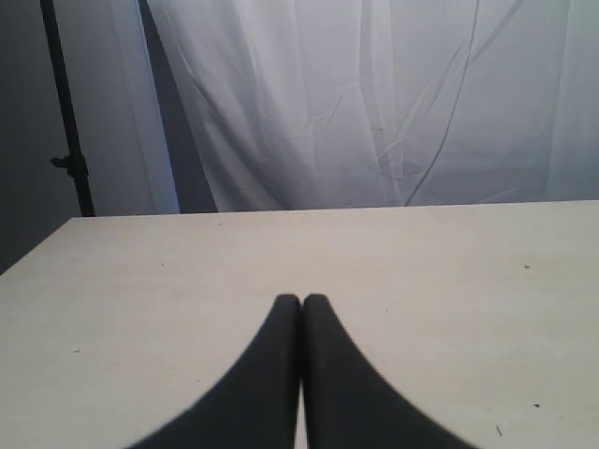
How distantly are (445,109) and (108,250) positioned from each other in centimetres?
57.3

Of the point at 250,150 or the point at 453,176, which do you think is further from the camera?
the point at 250,150

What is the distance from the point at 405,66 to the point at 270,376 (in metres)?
0.743

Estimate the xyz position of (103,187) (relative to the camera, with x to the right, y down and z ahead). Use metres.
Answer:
(-0.438, -0.036, 1.043)

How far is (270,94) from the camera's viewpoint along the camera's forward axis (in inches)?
32.07

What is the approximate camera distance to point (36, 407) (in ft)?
1.252

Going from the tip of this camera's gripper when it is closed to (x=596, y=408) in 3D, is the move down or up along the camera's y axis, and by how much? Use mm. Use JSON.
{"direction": "down", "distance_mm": 120}

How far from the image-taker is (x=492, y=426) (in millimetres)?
335

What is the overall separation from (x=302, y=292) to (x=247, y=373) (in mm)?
438

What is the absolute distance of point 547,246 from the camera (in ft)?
1.862

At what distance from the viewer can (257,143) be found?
0.879m

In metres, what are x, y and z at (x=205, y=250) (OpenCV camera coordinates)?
(-0.125, 0.063, 0.620)

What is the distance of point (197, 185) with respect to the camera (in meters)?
1.054

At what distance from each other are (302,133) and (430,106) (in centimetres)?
22.5

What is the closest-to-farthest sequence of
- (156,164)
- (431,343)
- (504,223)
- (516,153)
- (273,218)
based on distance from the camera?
(431,343), (504,223), (273,218), (516,153), (156,164)

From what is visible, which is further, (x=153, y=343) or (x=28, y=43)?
(x=28, y=43)

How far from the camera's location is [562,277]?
50.5cm

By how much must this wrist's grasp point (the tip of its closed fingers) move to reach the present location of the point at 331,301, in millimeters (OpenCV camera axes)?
(34, 73, 371)

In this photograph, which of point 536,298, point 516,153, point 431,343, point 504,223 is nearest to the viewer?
point 431,343

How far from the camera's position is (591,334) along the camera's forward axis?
0.417 m

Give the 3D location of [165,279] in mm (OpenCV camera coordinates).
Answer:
(-160, 91, 557)

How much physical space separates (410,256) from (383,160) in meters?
0.306

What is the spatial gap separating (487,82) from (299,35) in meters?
0.313

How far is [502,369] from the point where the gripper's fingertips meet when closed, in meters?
0.332

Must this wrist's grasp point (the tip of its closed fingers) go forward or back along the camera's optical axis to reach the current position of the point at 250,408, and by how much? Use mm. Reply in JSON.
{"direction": "back", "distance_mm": 51}

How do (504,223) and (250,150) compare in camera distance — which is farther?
(250,150)

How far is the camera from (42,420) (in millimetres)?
368
